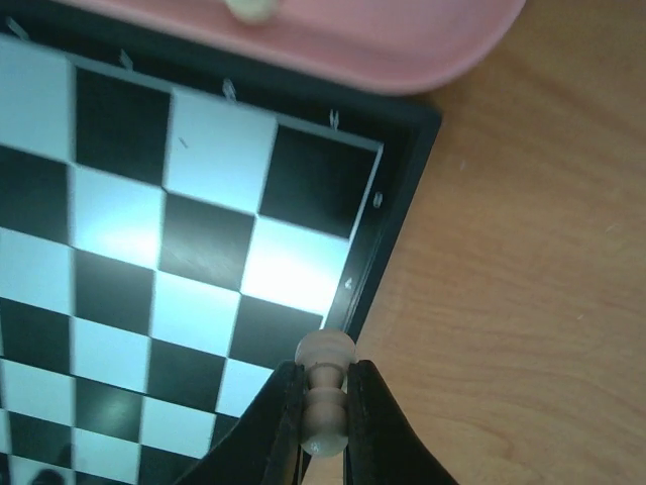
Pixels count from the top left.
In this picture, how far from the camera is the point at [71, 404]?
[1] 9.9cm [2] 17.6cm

2

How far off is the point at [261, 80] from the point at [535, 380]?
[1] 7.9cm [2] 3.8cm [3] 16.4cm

3

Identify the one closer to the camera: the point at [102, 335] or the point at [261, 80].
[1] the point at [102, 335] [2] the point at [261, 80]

2

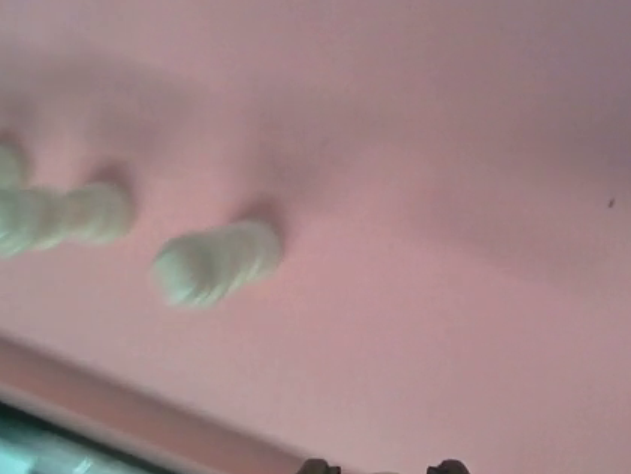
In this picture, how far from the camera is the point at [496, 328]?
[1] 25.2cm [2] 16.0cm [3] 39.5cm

2

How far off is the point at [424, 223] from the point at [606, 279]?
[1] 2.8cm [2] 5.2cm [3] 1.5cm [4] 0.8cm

2

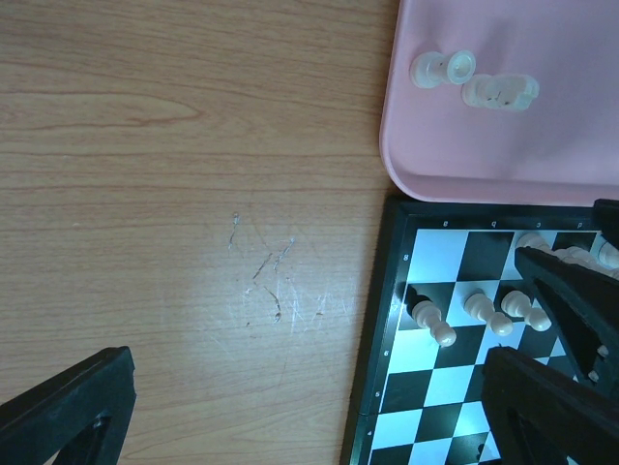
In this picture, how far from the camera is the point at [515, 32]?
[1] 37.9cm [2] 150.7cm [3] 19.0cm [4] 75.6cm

3

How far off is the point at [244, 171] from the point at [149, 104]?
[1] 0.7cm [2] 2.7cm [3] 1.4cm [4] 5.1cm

4

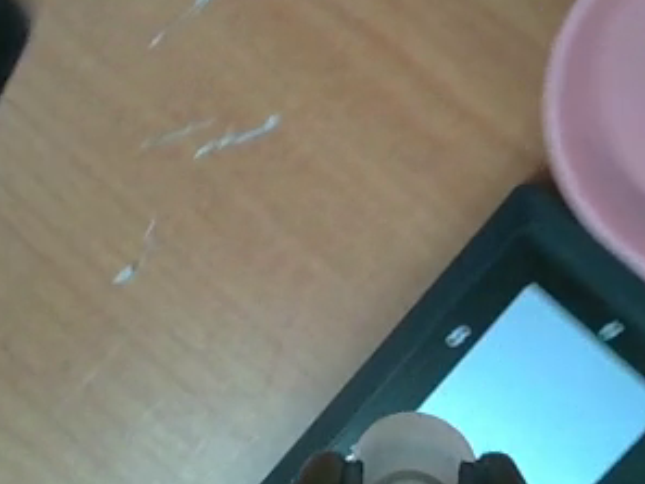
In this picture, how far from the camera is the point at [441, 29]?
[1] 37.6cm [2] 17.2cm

2

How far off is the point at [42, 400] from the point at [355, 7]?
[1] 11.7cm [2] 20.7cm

1

